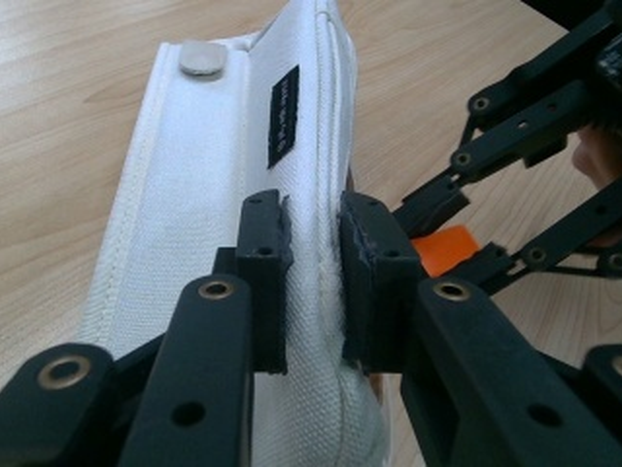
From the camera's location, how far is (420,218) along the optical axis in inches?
7.06

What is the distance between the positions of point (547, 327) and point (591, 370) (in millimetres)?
196

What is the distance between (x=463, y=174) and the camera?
17.0cm

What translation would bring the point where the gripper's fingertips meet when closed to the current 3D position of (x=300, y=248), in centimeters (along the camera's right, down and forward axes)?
(-0.5, 0.2, -0.3)

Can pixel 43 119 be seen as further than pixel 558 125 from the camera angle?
Yes

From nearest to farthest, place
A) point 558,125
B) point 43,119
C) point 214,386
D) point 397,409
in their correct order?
point 214,386, point 558,125, point 397,409, point 43,119

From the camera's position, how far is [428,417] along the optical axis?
0.073m

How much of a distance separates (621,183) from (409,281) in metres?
0.103

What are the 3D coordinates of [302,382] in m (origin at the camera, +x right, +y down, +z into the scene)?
(-0.002, 0.033, 0.094)

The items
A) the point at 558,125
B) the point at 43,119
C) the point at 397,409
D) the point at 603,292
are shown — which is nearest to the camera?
the point at 558,125

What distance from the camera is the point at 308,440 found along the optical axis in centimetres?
9.1

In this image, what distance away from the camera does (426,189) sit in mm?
175

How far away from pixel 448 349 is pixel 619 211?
0.112 m

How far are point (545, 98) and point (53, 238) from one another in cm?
20.5

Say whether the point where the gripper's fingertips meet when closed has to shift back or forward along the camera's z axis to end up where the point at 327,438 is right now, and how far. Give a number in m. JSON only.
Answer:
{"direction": "back", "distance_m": 0.022}

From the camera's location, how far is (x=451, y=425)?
0.228 feet

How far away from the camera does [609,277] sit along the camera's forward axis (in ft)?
0.462

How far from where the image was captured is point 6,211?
0.573ft

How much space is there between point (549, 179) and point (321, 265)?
266 mm

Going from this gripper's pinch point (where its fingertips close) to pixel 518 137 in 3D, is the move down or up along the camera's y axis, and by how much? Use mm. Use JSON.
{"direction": "up", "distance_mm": 38}

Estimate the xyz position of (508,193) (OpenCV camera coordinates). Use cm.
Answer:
(12.9, -2.6, 28.6)

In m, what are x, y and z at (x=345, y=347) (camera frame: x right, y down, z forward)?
(0.008, 0.026, 0.098)

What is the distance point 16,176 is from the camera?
0.185 meters

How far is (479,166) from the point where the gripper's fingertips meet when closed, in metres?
0.087

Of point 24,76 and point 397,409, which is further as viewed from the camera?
point 24,76

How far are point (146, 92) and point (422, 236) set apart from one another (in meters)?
0.162

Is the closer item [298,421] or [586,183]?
[298,421]
